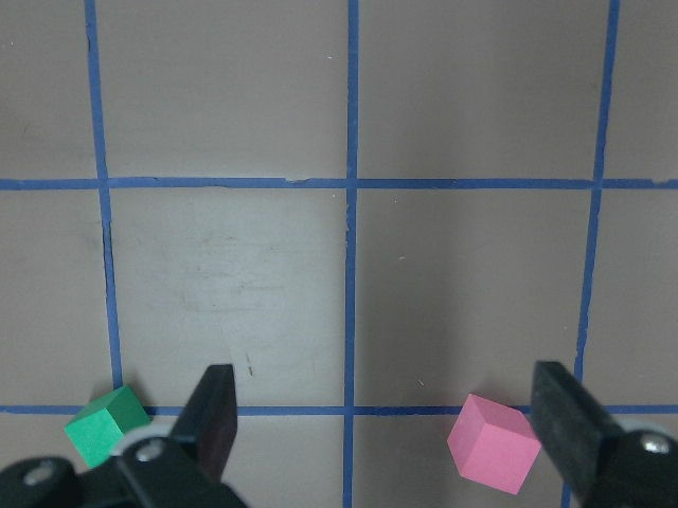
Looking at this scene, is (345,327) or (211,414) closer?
(211,414)

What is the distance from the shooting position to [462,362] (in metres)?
0.512

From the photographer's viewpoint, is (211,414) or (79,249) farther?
(79,249)

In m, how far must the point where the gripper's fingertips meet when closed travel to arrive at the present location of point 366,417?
0.387

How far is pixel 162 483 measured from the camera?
0.291 feet

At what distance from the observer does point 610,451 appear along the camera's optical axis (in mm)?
105

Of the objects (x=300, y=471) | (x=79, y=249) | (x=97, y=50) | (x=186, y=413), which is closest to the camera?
(x=186, y=413)

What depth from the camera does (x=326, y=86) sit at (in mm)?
462

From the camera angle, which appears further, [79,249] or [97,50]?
[79,249]

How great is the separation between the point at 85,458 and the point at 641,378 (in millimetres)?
565

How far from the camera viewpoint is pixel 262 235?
1.594 ft

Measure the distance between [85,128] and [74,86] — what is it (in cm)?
3.9

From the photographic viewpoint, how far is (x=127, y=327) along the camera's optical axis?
1.642 ft

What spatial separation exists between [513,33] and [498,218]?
6.75 inches

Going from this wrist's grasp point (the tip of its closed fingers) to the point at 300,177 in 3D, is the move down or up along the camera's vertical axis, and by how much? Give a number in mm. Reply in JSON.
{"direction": "up", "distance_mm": 111}

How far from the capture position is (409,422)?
1.717 feet

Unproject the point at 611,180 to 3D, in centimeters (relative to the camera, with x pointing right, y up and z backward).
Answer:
(25.7, 7.0, -48.1)

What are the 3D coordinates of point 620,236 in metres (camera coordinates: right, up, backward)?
(0.271, 0.016, -0.491)

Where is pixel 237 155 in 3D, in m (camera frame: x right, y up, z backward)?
(-0.104, 0.093, -0.472)

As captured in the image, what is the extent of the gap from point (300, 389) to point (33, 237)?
0.304 meters

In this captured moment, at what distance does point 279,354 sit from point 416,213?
0.200 metres

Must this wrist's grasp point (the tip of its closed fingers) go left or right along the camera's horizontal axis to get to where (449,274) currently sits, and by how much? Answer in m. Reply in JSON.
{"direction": "right", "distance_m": 0.091}

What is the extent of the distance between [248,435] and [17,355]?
249mm

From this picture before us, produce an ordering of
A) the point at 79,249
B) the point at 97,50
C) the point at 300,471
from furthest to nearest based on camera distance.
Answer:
1. the point at 300,471
2. the point at 79,249
3. the point at 97,50

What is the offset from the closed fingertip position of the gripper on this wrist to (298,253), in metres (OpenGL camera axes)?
(-0.060, 0.037, -0.330)

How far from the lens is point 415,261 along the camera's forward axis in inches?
19.40

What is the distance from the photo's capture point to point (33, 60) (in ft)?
1.489
